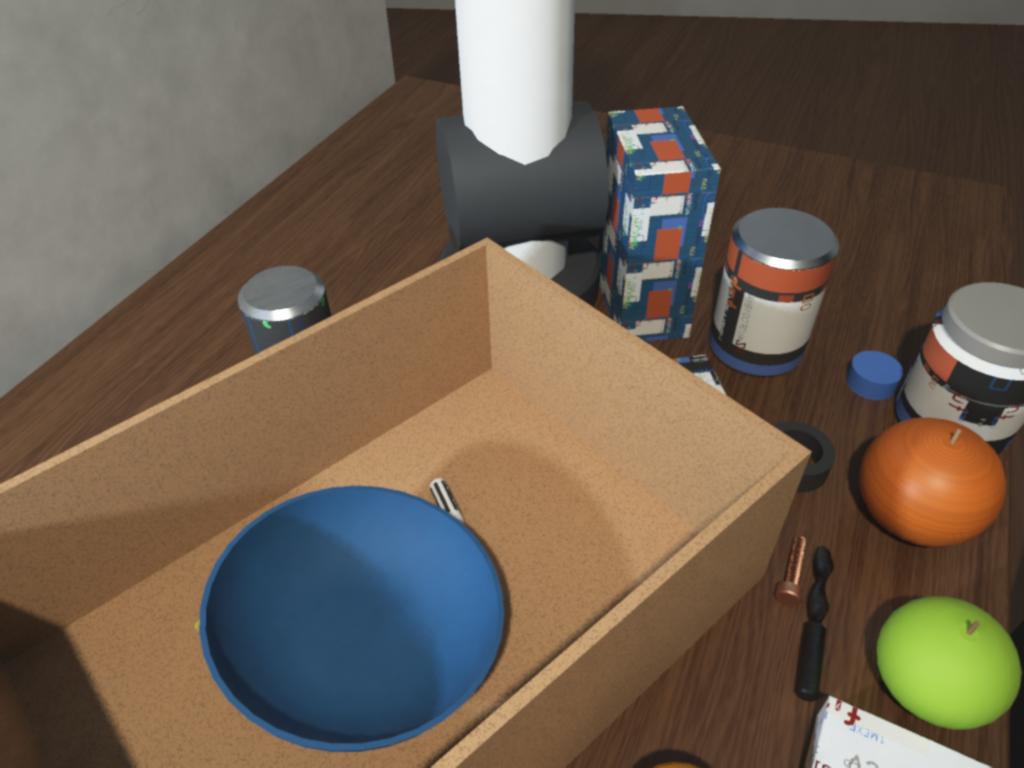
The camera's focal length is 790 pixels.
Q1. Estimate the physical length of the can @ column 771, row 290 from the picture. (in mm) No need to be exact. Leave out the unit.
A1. 124

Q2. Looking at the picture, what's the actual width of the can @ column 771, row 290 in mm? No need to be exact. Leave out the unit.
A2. 71

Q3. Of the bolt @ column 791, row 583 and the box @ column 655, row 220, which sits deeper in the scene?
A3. box

